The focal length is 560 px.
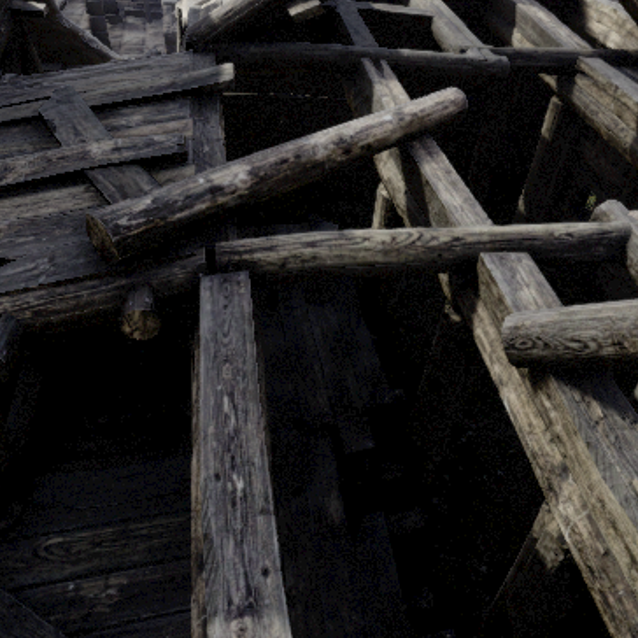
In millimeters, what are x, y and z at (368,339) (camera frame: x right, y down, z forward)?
(783, 279, 8318)

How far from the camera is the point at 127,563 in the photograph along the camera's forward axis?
20.2 feet

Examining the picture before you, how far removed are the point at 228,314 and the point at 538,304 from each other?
253cm

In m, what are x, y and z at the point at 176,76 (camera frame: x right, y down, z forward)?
(-1.72, -3.02, 7.06)

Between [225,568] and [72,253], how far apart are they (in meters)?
3.03

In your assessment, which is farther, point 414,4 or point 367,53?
point 414,4

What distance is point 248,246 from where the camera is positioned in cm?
477

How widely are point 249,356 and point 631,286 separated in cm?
1122

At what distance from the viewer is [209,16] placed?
784 centimetres

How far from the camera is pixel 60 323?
15.7 ft

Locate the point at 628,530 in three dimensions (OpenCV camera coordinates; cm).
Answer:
(192, 130, 332)

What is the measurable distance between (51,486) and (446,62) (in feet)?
25.8

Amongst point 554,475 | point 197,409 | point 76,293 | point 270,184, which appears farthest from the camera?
point 270,184

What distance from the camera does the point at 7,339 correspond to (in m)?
4.59

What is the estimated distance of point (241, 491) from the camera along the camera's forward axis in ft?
11.3

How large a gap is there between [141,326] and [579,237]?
412 cm

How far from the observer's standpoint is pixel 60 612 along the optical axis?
5841 millimetres

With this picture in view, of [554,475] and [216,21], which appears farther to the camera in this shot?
[216,21]

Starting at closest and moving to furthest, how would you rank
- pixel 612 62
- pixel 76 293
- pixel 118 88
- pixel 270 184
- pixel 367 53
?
pixel 76 293, pixel 270 184, pixel 118 88, pixel 367 53, pixel 612 62

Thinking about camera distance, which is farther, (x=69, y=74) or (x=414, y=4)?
(x=414, y=4)

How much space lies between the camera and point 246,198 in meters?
5.06

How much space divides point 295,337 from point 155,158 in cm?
335

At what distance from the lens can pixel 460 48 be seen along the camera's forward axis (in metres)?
8.83
